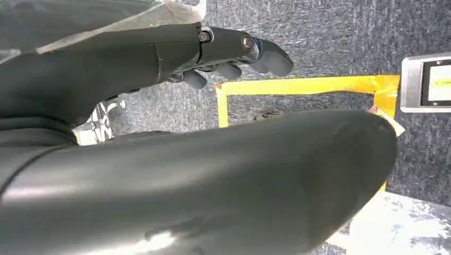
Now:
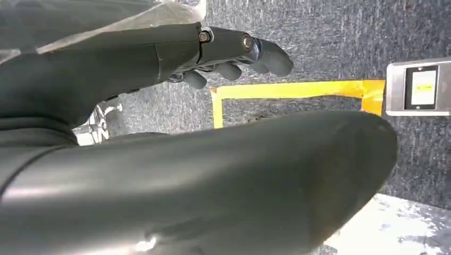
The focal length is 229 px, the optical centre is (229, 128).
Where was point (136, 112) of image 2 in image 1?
[139, 109]
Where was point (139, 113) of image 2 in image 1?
[142, 110]
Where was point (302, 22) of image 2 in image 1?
[312, 15]
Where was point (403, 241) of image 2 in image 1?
[416, 242]
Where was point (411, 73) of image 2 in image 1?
[428, 67]
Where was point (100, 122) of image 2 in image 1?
[103, 119]
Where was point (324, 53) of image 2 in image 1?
[335, 47]
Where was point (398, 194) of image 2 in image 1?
[411, 194]
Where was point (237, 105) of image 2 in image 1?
[243, 102]
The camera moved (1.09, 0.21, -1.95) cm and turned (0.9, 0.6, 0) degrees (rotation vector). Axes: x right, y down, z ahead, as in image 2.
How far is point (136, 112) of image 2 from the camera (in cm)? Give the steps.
In image 1: (139, 109)
Lens distortion: small
With the camera's turn undone = (139, 109) rotated by (-0.9, -0.6, 0) degrees = (136, 113)
Parallax in y = 113 − 112 = 1 px, too small to triangulate
Estimated depth ≈ 125.6 cm
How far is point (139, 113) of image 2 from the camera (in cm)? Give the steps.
In image 1: (142, 110)
Lens distortion: small
With the camera's turn undone = (142, 110) rotated by (-0.9, -0.6, 0) degrees = (139, 114)
Parallax in y = 114 − 113 = 1 px, too small to triangulate
Estimated depth ≈ 124.2 cm
